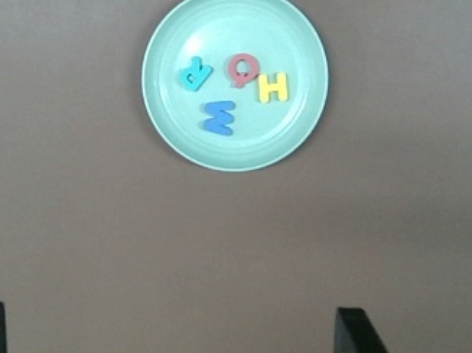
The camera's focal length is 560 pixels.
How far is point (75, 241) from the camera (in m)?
0.656
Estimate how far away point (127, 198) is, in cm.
64.8
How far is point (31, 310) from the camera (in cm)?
66.9
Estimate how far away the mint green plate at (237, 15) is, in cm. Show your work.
True size ≈ 20.2 cm
Edge pixels: (140, 79), (328, 79)
Size in the image = 328 - 140 = 188 px
Depth = focal length * true size / size in the image = 560 * 20.2 / 188 = 60.2 cm
